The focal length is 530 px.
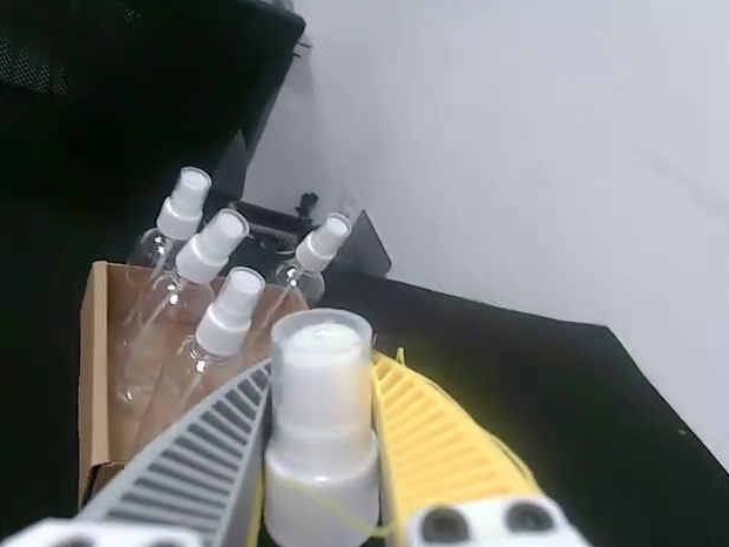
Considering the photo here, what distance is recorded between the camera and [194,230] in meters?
0.331

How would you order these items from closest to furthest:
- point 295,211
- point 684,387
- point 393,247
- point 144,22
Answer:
point 144,22
point 684,387
point 393,247
point 295,211

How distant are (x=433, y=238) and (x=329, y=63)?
0.887 m

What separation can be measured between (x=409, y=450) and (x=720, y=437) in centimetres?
74.3

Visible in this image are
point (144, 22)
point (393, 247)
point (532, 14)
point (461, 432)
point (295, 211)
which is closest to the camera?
point (461, 432)

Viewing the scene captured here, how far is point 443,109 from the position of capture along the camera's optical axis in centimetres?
126.0

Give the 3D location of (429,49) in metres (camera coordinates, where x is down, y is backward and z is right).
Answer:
(-0.560, -1.334, 0.162)

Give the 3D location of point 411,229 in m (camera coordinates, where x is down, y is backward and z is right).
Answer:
(-0.113, -1.366, 0.120)

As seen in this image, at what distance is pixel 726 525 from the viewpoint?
0.544 m

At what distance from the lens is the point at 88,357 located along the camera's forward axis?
315mm

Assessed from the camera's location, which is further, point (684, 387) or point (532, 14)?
point (532, 14)

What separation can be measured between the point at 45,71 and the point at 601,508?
668 millimetres

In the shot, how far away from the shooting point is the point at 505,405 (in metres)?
0.535

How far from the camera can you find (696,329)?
0.717 m

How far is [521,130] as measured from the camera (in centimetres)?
102.8

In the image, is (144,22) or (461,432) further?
(144,22)

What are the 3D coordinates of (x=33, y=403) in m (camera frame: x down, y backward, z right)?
(0.077, -0.316, -0.197)

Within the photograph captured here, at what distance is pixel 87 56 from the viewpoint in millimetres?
521

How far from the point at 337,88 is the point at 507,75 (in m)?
0.821

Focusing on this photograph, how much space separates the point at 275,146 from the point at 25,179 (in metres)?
1.511

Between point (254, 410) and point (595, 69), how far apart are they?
955 mm

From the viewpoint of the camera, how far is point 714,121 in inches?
28.33

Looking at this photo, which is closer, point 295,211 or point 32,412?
point 32,412
